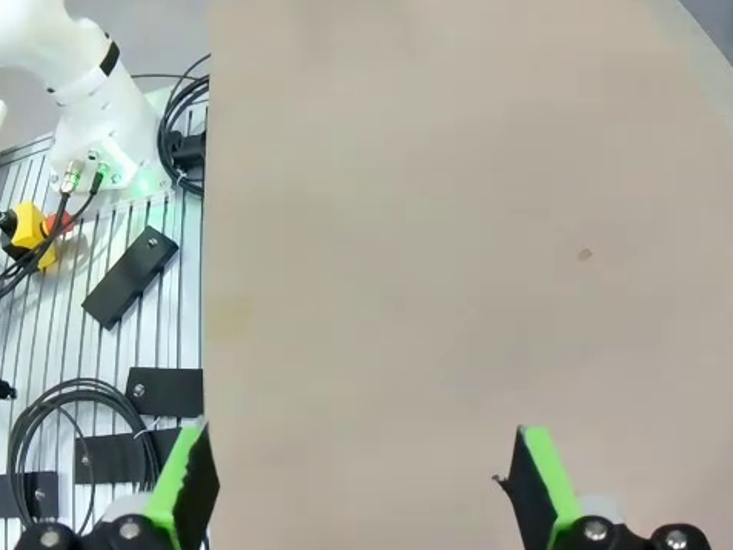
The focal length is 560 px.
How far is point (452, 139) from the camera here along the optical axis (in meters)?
0.552

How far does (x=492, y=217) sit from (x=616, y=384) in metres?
0.190

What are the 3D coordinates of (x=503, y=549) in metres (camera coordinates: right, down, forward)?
(0.105, 0.204, 0.367)

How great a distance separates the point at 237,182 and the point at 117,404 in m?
0.297

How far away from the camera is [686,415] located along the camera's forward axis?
15.35 inches

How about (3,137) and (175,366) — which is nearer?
(175,366)

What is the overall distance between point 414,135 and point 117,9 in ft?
8.457

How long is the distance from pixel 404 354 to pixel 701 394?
260 mm

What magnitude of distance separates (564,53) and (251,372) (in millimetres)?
507

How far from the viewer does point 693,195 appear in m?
0.482

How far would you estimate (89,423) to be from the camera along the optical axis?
2.001 feet

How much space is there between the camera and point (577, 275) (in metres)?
0.462

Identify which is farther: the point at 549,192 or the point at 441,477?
the point at 549,192

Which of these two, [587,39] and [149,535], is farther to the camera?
[587,39]

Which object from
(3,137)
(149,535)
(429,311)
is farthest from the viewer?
(3,137)

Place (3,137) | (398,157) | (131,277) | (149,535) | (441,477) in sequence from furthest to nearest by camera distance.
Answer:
1. (3,137)
2. (131,277)
3. (398,157)
4. (441,477)
5. (149,535)

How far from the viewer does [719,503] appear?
1.151ft

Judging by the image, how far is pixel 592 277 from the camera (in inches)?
18.09

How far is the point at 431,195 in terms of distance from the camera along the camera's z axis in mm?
521

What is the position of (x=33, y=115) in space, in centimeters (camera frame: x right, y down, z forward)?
(-151.5, -74.0, 211.1)

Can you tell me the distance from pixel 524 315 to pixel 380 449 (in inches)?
6.45

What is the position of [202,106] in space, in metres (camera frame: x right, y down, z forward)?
(-0.256, -0.266, 0.807)

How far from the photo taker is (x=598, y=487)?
0.377 m
